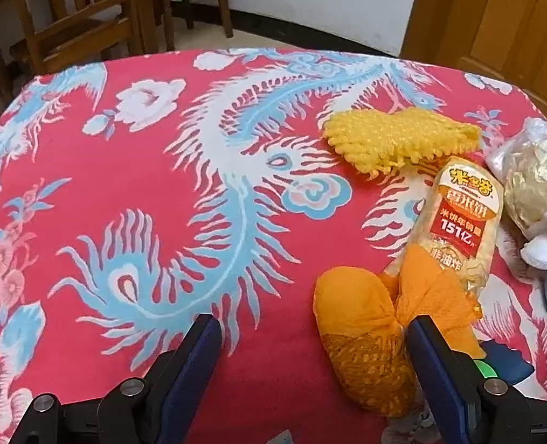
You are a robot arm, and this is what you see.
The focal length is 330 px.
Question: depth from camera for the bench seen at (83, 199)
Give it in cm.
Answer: Roughly 17.4 centimeters.

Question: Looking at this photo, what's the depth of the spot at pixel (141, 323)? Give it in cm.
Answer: Roughly 13.1 centimeters.

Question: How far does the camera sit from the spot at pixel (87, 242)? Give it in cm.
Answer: Roughly 15.6 centimeters.

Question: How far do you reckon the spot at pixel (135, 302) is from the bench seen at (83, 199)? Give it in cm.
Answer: Roughly 8.0 centimeters.

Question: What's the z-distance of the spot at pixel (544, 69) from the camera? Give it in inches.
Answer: Roughly 37.2 inches.

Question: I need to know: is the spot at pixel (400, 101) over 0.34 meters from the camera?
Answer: No.

